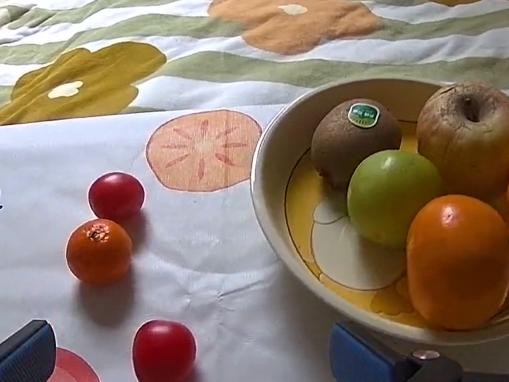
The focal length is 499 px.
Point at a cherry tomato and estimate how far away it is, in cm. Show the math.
Location: (163, 354)
Opposite edges: (132, 357), (196, 357)
Apparent size = 196 - 132 = 64 px
Real size ≈ 3.0 cm
Depth = focal length × real size / apparent size = 499 × 3.0 / 64 = 23.4 cm
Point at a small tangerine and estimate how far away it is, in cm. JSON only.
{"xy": [98, 250], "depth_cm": 25.9}
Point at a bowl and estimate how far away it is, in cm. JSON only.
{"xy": [271, 199], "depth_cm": 27.2}
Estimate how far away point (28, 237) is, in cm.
30.5
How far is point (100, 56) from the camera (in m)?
0.760
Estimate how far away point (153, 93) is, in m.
0.662
